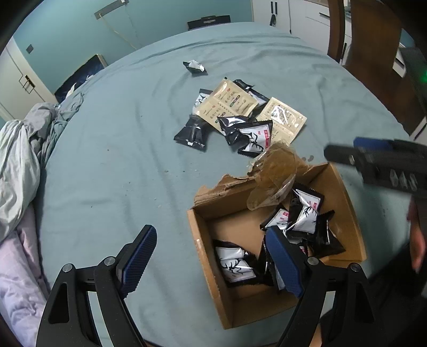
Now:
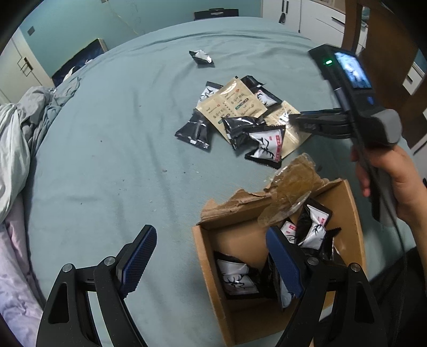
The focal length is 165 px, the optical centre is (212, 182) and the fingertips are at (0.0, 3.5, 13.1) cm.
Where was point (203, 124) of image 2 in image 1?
[198, 127]
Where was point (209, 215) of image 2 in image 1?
[201, 199]
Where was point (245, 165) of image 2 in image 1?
[238, 159]
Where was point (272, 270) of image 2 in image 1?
[269, 260]
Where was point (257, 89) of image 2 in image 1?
[247, 90]
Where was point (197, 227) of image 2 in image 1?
[191, 212]
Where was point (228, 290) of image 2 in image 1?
[227, 277]
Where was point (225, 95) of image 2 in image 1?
[219, 96]
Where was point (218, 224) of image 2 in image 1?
[215, 214]
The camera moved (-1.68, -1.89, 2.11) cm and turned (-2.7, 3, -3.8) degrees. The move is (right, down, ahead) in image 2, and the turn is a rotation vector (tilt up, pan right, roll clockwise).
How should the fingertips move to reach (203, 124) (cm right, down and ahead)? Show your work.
In image 1: (198, 127)
Lens distortion: small
Without the rotation = (198, 127) rotated by (2.7, -3, 3.8) degrees = (193, 117)
Disparity in x = 193 - 203 = -10 px
Pixels from centre = 193 - 212 = -19 px
Depth = (focal length · move right - pixels from centre · move ahead) / disparity = (165 · (-1.68) - (-19) · 2.11) / (-10) = (-277.2 - (-40.09)) / (-10) = -237.11 / (-10) = 23.7 cm
Right of the camera ≈ -1.3 cm
Down from the camera ≈ -8.7 cm
From the fingertips = (right, down, depth) - fingertips = (-1.3, -8.7, 23.7) - (0.0, 3.5, 13.1) = (-1.3, -12.2, 10.6) cm
Between the fingers? no
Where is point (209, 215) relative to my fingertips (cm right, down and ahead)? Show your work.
In image 1: (201, 199)
Lens distortion: small
Without the rotation = (201, 199) rotated by (2.7, -3, 3.8) degrees = (191, 190)
Disparity in y = 190 - 215 = -25 px
Pixels from centre = 190 - 182 = 8 px
Depth = (focal length · move down - pixels from centre · move ahead) / disparity = (165 · (-1.89) - 8 · 2.11) / (-25) = (-311.85 - 16.88) / (-25) = -328.73 / (-25) = 13.1 cm
Right of the camera = (x - centre x) · depth / focal length = (209 - 212) · 13.1 / 165 = -0.2 cm
Down from the camera = (y - centre y) · depth / focal length = (215 - 182) · 13.1 / 165 = 2.6 cm
From the fingertips = (right, down, depth) - fingertips = (-0.2, 2.6, 13.1) - (0.0, 3.5, 13.1) = (-0.2, -0.9, 0.0) cm
Between the fingers? yes
